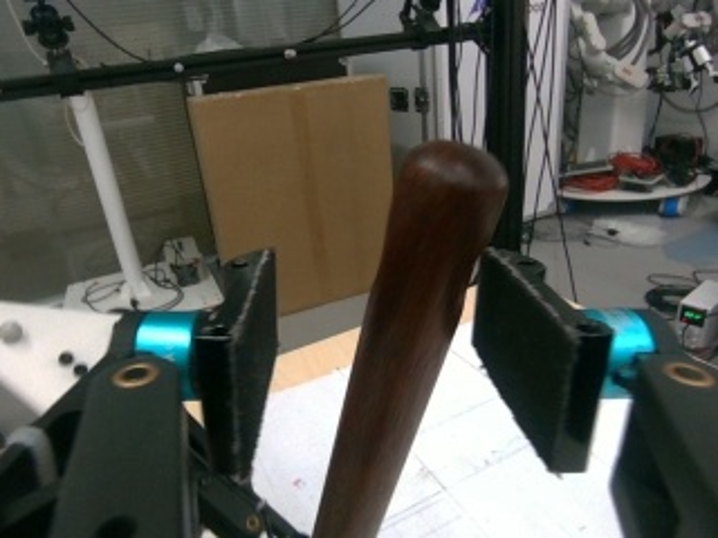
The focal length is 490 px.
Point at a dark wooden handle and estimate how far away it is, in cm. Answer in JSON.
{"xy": [452, 182], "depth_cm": 8.5}
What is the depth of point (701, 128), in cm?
294.7
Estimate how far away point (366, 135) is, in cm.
197.5
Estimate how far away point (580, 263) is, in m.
2.249
